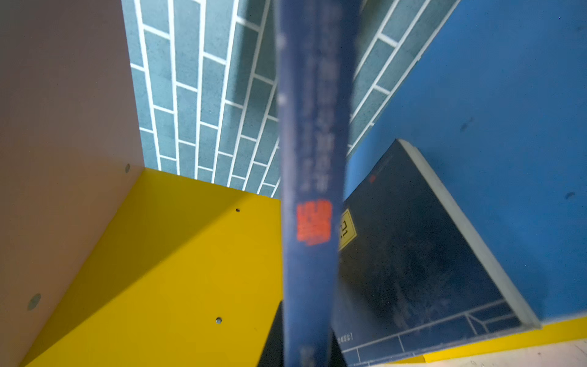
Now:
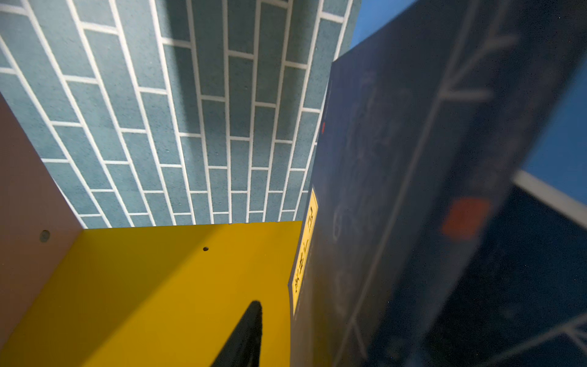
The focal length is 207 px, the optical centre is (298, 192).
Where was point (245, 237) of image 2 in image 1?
[268, 209]
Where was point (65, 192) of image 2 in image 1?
hidden
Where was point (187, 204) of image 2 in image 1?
[212, 161]
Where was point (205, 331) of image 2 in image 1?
[234, 271]
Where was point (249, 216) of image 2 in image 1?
[261, 186]
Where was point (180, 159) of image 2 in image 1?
[219, 122]
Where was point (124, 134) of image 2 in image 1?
[177, 87]
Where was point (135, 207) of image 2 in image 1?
[167, 151]
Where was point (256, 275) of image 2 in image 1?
[273, 241]
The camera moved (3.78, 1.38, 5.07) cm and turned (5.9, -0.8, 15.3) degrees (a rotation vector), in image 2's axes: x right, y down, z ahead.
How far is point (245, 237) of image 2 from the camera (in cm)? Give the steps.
In image 1: (268, 209)
Lens distortion: small
Without the rotation = (268, 209) rotated by (-5.9, 0.8, -15.3) degrees = (279, 238)
Parallax in x = 279 - 245 = 34 px
Pixels from centre = 279 - 298 = -19 px
Depth = (focal length · move right - pixels from centre · move ahead) / parallax = (207 · 3.78 - (-19) · 5.07) / 34 = (782.46 - (-96.33)) / 34 = 878.79 / 34 = 25.8 cm
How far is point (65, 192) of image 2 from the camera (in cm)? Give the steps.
In image 1: hidden, so can't triangulate
Estimated depth ≈ 37.2 cm
